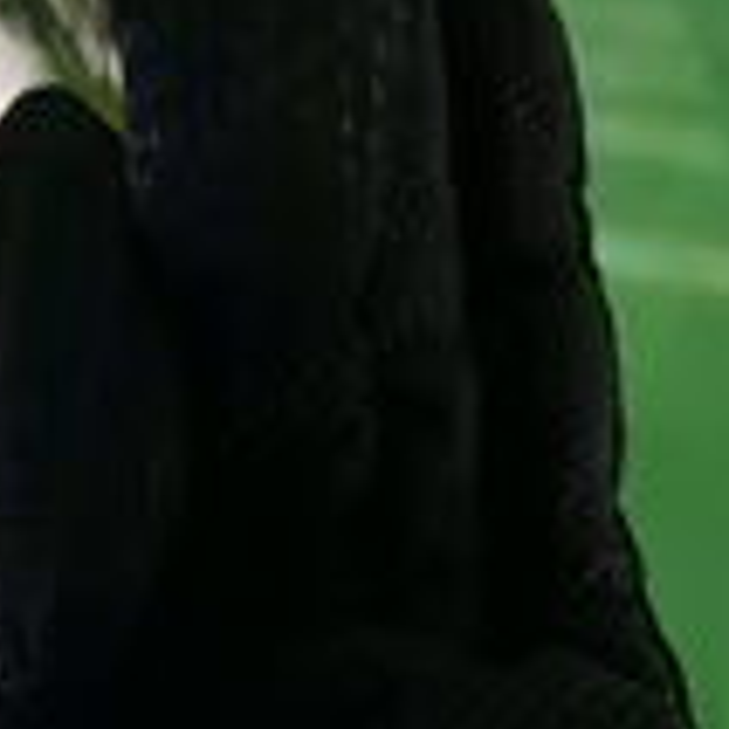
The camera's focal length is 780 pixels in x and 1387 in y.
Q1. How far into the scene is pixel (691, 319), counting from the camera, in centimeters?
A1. Depth: 116.3 centimeters.

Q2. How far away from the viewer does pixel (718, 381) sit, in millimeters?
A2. Close to 1163 millimeters.

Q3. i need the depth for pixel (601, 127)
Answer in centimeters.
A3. 116.7 centimeters.

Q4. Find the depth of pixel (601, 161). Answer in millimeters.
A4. About 1174 millimeters from the camera.

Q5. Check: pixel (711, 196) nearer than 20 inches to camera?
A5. no

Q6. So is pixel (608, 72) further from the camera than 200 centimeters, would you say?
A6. no

